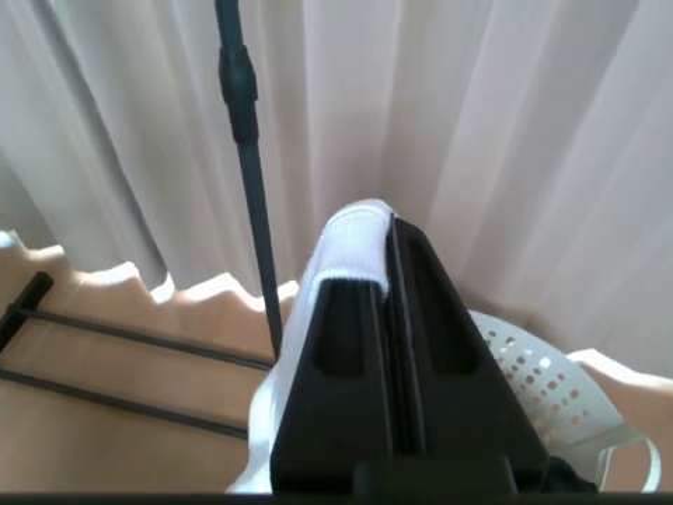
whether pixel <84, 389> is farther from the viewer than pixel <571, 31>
Yes
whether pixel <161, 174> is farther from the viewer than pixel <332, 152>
Yes
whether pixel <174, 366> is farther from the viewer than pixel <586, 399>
Yes
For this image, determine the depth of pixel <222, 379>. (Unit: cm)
110.9 centimeters
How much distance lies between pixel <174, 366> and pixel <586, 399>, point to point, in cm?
90.1 centimeters
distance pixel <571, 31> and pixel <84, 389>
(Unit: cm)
119.2 centimeters
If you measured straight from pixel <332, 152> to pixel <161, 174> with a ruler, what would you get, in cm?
38.7 centimeters
